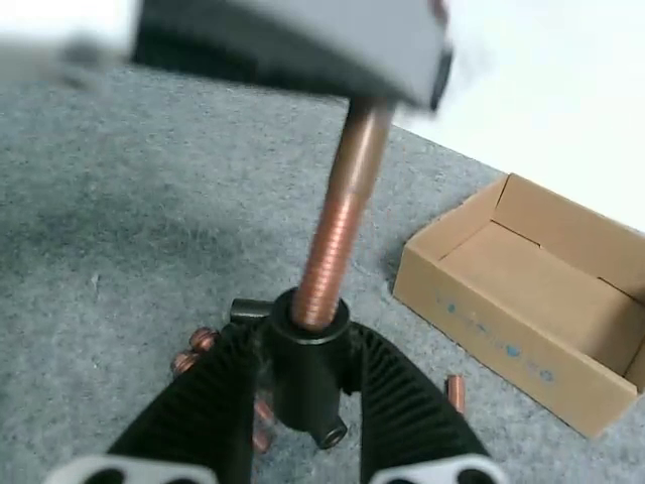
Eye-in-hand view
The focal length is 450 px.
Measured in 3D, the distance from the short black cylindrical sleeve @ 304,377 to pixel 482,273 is 27.9 centimetres.
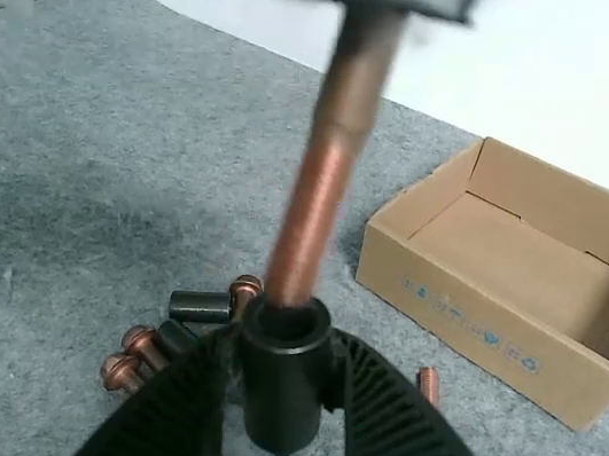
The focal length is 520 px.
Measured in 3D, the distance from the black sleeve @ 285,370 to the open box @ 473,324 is 19.8 centimetres.
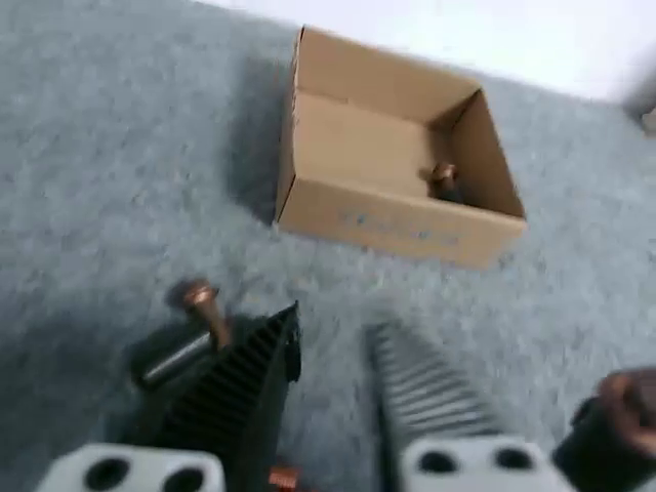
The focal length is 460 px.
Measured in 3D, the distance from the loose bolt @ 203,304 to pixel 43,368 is 7.2 centimetres.
